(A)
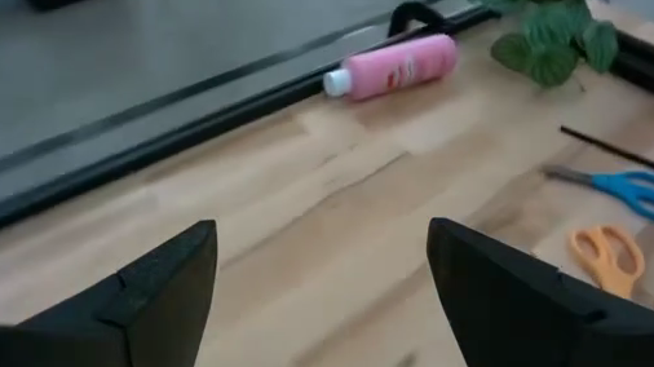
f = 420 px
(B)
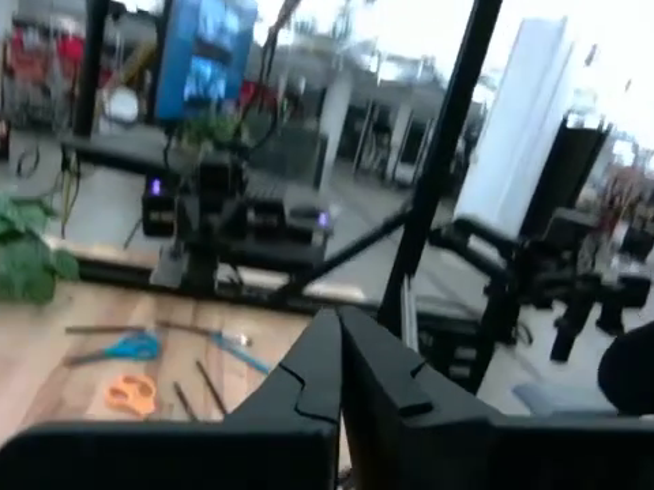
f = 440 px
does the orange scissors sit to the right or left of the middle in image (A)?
right
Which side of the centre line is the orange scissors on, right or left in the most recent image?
left
